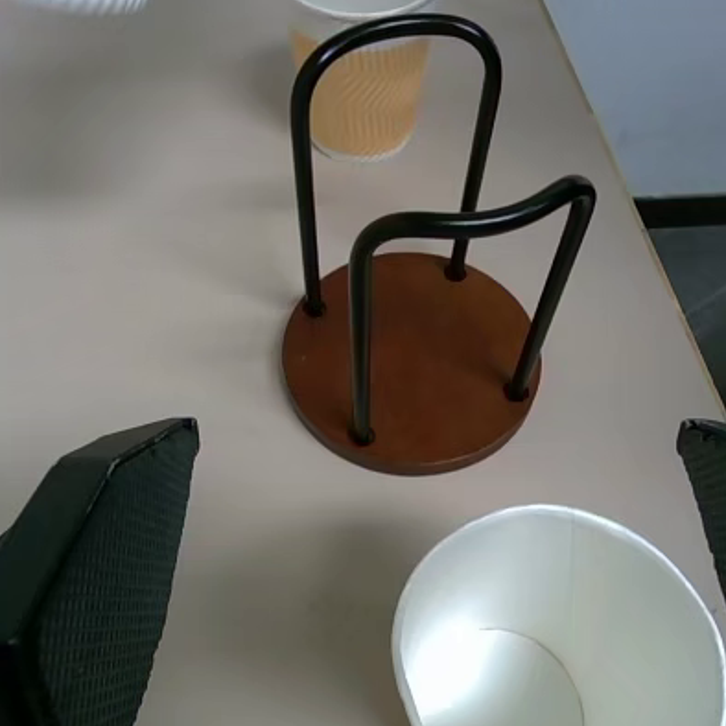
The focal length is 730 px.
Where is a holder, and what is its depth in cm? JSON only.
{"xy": [444, 393], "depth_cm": 28.4}
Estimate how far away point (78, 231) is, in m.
0.340
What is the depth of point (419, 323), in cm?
30.2
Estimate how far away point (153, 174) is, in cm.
36.0
